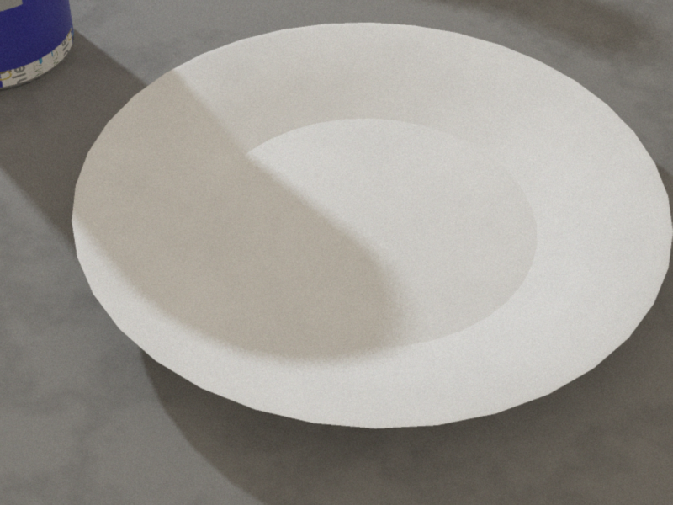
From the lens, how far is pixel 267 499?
0.405 meters

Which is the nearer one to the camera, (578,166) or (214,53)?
(578,166)

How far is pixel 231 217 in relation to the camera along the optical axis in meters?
0.495

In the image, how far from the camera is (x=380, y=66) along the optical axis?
0.553m

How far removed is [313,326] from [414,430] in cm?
5.6

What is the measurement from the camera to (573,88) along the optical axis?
532 millimetres

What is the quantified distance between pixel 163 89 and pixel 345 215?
99mm

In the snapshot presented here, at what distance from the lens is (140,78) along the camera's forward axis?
0.565m

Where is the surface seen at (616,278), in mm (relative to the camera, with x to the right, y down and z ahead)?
(102, 9, 458)

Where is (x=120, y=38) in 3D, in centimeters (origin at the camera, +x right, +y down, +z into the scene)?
(-10.1, -10.1, 58.8)

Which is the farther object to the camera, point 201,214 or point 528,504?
point 201,214

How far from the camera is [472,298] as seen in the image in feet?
1.526

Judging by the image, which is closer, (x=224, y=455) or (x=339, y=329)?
(x=224, y=455)

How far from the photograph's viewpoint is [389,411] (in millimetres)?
408

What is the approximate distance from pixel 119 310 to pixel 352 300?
0.086 m

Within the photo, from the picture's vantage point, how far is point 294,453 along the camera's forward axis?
418mm

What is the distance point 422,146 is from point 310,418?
0.165 metres
